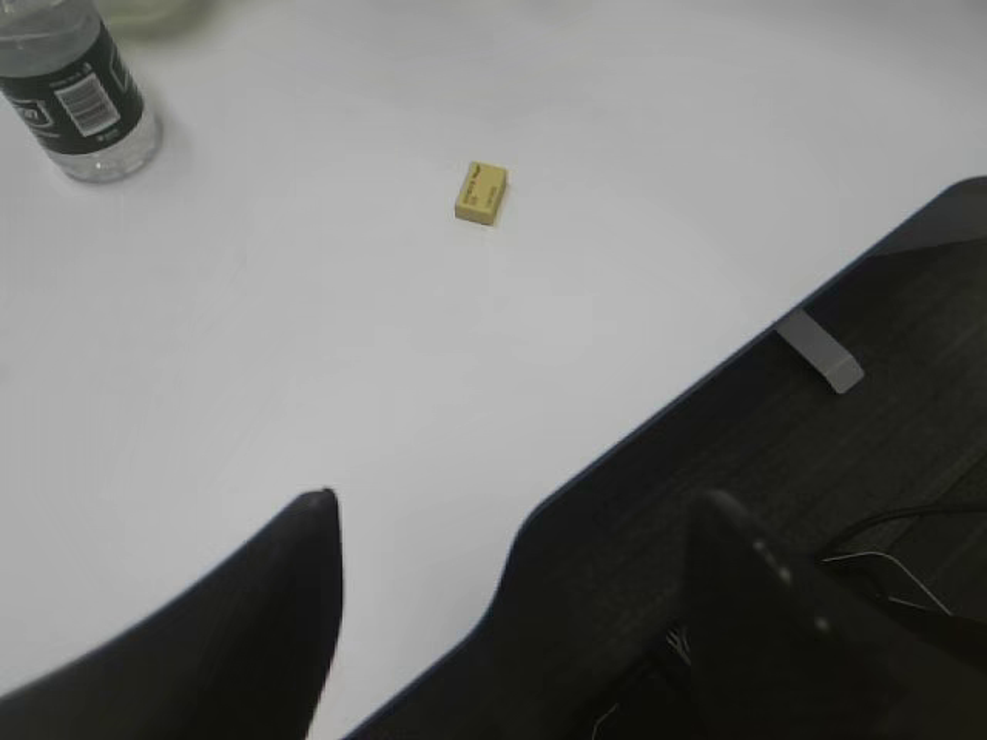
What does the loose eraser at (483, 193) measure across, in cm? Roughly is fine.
2 cm

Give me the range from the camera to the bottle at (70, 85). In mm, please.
347 mm

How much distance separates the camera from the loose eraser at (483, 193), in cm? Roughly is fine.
40 cm

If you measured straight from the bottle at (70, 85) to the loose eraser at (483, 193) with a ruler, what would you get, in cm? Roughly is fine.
20 cm

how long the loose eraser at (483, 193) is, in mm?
34 mm

